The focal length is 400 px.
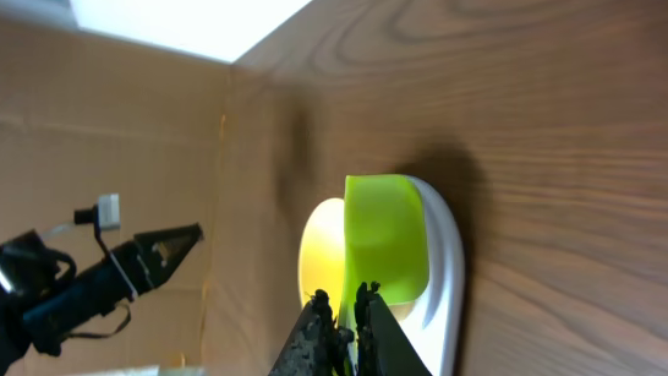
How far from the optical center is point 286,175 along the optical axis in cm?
63.7

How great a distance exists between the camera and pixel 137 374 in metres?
1.012

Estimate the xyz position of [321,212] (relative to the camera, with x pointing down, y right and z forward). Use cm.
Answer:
(2.1, -1.1, 34.2)

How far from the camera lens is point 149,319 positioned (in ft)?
3.329

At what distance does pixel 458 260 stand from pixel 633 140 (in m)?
0.132

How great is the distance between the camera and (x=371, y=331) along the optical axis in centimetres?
7.6

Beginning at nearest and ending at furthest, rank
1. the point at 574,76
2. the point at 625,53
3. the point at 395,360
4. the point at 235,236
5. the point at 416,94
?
the point at 395,360
the point at 625,53
the point at 574,76
the point at 416,94
the point at 235,236

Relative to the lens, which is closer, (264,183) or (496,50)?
(496,50)

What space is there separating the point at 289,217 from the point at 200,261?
549 millimetres

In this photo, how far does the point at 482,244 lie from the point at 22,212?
97.7cm

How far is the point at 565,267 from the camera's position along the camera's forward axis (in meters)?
0.238

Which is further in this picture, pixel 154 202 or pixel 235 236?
pixel 154 202

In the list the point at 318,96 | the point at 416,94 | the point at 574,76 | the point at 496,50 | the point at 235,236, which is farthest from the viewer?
the point at 235,236

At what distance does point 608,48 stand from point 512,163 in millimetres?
88

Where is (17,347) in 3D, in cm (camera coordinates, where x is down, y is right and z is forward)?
(16.9, -33.6, 41.7)

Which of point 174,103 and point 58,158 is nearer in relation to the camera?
point 58,158

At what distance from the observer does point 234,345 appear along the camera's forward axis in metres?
0.809

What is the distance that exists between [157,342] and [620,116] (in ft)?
3.648

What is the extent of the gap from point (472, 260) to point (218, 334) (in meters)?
0.781

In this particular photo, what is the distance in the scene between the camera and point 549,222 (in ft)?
0.817

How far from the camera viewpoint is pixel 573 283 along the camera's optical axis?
233 mm

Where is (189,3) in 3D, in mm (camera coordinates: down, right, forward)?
(-321, -252, 682)

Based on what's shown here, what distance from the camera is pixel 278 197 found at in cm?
66.2
